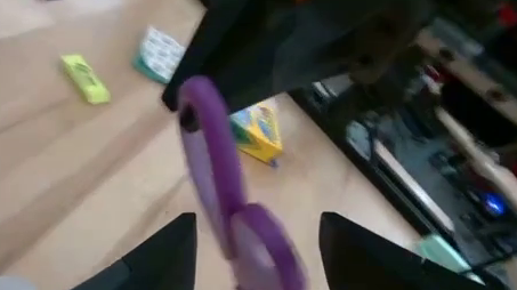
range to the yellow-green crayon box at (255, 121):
420 millimeters
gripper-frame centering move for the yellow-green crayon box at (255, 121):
26 millimeters right / 48 millimeters down
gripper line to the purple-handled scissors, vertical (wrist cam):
5 millimeters down
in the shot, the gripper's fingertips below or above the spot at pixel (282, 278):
above
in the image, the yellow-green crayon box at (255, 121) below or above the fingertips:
above
